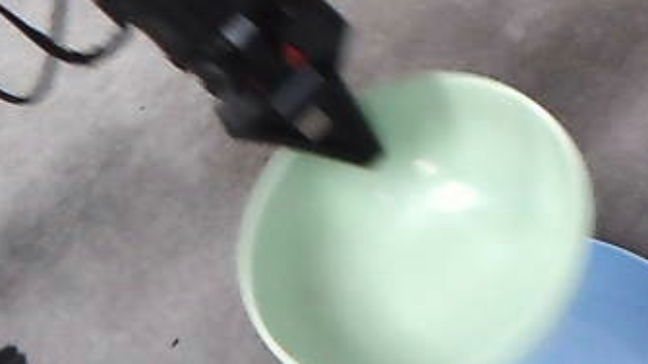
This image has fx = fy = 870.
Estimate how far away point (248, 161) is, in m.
0.527
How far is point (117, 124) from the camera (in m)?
0.578
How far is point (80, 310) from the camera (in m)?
0.496
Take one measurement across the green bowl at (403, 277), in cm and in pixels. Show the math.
Actual size ≈ 13.4 cm
Edges: (267, 343), (570, 143)
Size in the image = sqrt((570 - 267)^2 + (343 - 143)^2) = 363 px
